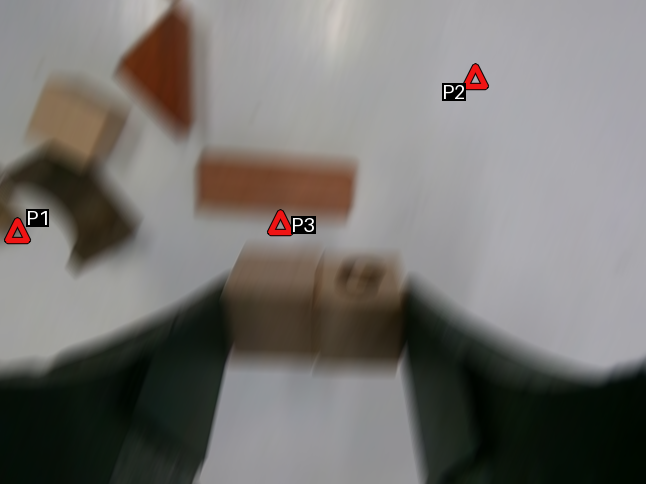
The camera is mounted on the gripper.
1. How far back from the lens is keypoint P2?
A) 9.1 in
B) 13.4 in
A
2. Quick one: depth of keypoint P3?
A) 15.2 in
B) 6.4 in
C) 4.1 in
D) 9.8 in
D
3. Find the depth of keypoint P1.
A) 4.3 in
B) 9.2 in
B
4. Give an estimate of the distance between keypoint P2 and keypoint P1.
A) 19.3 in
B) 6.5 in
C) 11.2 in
C
